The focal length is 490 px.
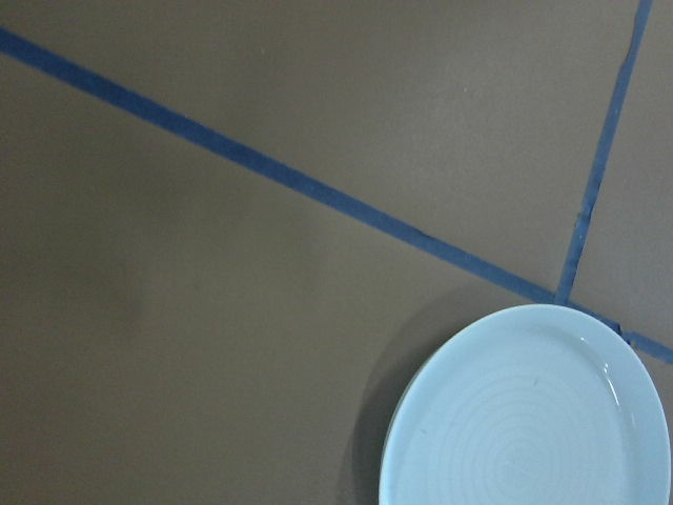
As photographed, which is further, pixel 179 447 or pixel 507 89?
pixel 507 89

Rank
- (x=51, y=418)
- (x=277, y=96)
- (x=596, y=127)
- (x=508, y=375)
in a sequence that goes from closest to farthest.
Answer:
1. (x=51, y=418)
2. (x=277, y=96)
3. (x=508, y=375)
4. (x=596, y=127)

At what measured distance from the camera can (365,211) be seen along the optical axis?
25.8 centimetres

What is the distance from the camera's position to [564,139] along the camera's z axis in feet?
0.981

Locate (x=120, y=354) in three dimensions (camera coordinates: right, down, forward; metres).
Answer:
(-0.098, 0.045, 0.221)

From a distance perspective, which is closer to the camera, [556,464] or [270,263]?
[270,263]

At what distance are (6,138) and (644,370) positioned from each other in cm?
35.2

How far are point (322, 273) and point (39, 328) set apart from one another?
13.0 centimetres

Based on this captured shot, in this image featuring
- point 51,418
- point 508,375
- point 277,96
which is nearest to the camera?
point 51,418

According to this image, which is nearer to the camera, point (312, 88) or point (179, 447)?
point (179, 447)

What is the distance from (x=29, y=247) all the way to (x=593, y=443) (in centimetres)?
32.0

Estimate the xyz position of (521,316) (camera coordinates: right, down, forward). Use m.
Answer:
(0.099, 0.033, 0.264)

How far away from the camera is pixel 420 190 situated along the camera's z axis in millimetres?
269

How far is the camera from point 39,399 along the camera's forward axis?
0.692 feet

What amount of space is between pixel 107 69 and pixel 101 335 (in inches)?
4.77

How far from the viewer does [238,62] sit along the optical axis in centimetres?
24.3

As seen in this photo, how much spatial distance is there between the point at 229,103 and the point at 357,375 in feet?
0.495

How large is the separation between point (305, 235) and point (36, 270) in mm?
122

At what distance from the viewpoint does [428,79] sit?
27.3 cm

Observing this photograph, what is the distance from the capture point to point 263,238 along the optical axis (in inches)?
9.53

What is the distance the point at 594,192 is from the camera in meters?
0.304

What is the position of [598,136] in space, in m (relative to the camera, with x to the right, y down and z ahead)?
(0.164, -0.075, 0.307)

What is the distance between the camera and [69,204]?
218mm
